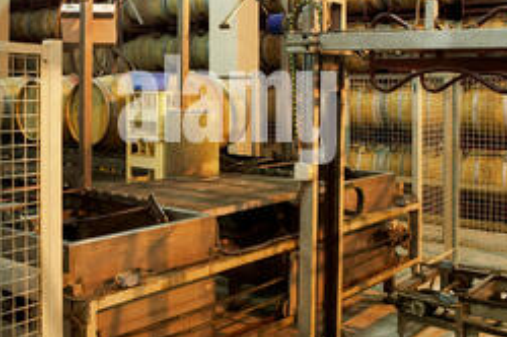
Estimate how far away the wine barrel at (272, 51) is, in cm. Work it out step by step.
Opposite edges: (271, 34), (271, 69)
True span ≈ 37.4 cm
Apparent span = 69 - 34 = 35 px
Focal length ≈ 670 px
Depth = focal length × true span / apparent span = 670 × 37.4 / 35 = 715.9 cm
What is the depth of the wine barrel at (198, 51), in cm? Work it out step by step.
Opposite edges: (199, 34), (199, 69)
True span ≈ 40.0 cm
Apparent span = 69 - 34 = 35 px
Depth = focal length × true span / apparent span = 670 × 40.0 / 35 = 765.7 cm
